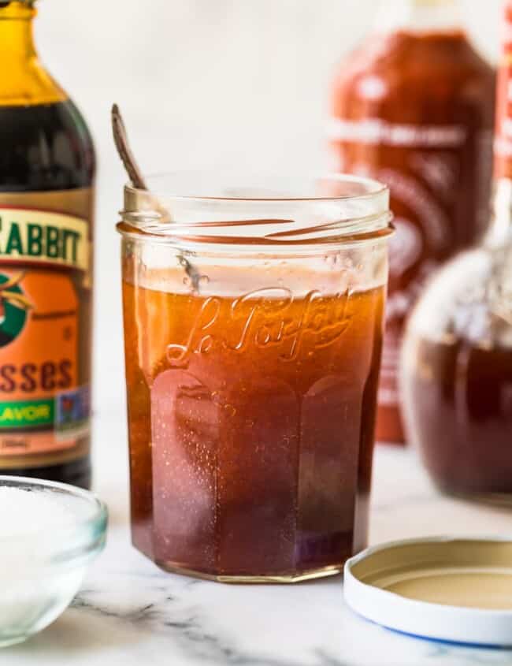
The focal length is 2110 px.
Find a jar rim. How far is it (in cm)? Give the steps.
Position in the image: (257, 209)
Opposite edges: (122, 211), (389, 211)
Size in the image = 389 − 122 = 267 px
True size ≈ 8.2 cm
Distance = focal length × true size / size in the image = 2110 × 8.2 / 267 = 64.8 cm
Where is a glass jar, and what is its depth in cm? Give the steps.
Position in the image: (254, 370)
Opposite edges: (247, 578), (263, 180)
Size in the image = √((263 − 247)² + (578 − 180)²) = 398 px
True size ≈ 12.1 cm
Distance = focal length × true size / size in the image = 2110 × 12.1 / 398 = 64.1 cm
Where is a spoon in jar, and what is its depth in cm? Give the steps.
Position in the image: (142, 186)
Opposite edges: (113, 106), (198, 292)
Size in the image = √((198 − 113)² + (292 − 106)²) = 205 px
True size ≈ 6.4 cm
Distance = focal length × true size / size in the image = 2110 × 6.4 / 205 = 65.9 cm
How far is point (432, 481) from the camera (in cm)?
77.4
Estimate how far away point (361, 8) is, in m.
0.966
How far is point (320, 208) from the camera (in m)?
0.647
